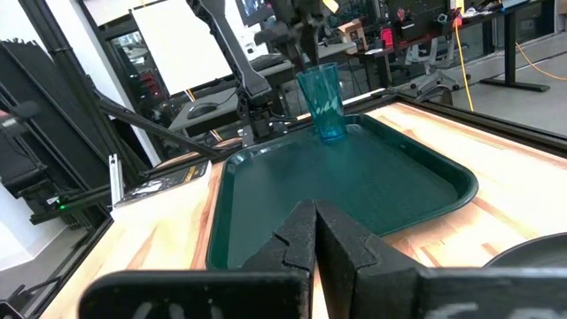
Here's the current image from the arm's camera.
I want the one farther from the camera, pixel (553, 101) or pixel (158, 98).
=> pixel (158, 98)
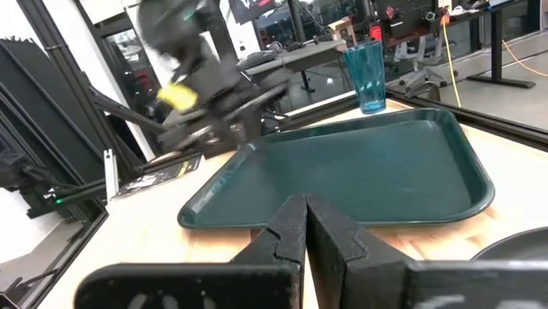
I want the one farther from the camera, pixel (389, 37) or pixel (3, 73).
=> pixel (389, 37)
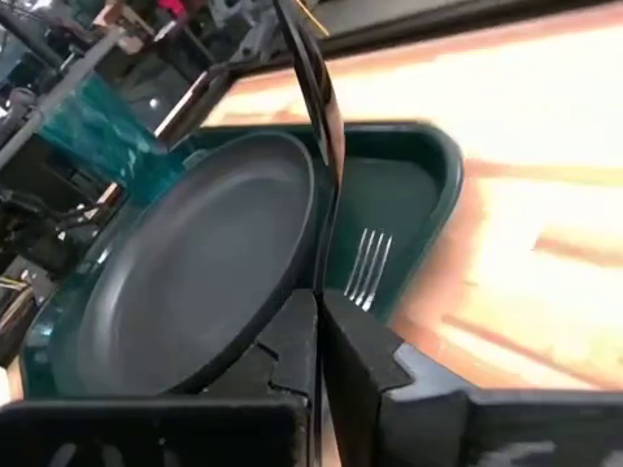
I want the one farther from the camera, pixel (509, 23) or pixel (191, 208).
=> pixel (191, 208)
